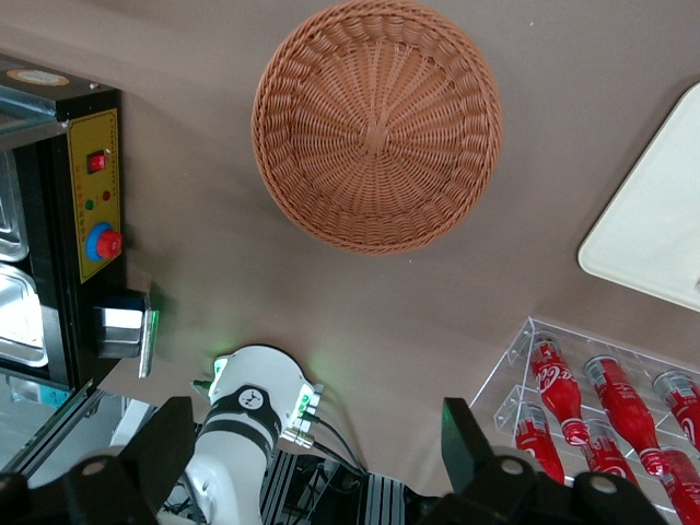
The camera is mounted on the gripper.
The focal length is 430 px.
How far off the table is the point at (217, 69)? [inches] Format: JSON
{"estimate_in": 0.0}
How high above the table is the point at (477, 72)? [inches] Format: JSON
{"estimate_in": 2.1}
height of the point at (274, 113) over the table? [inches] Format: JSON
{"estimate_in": 1.3}
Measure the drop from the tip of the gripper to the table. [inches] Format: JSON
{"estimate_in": 17.6}
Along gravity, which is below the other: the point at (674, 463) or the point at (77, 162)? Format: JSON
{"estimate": "point at (77, 162)"}
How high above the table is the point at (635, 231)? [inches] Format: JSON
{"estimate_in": 0.0}
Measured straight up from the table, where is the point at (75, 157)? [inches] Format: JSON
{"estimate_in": 3.9}
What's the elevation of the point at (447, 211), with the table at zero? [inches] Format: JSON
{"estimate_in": 1.7}
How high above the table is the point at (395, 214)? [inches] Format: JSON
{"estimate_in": 0.6}
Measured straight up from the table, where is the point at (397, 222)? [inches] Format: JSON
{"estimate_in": 1.0}
